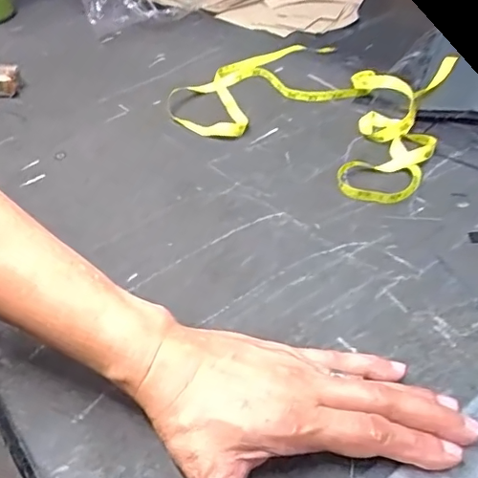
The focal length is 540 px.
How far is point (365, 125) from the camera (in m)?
0.548
